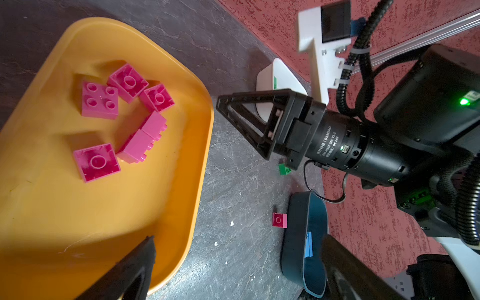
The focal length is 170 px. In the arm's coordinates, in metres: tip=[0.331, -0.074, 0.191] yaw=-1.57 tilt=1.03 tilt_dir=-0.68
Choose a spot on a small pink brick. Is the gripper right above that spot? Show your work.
Small pink brick: pixel (125, 79)
Where the gripper would land: (134, 219)
Error right in the image ≈ -0.038 m
Error up in the image ≈ 0.159 m
Image right, in the arm's axes = (cos(yaw), sin(yaw)) = (cos(-1.57), sin(-1.57)) = (0.001, -1.000)
Image up, in the arm's axes = (-sin(yaw), cos(yaw)) = (1.000, 0.001)
Move = error right · image right + error up · image up = -0.038 · (0.001, -1.000) + 0.159 · (1.000, 0.001) = (0.159, 0.038) m
Target = tip + move = (0.331, -0.074) + (0.159, 0.038) = (0.490, -0.036) m
Length of the move = √(0.159² + 0.038²) = 0.163 m
Lined up (within 0.02 m)? 0.163 ≥ 0.02, so no
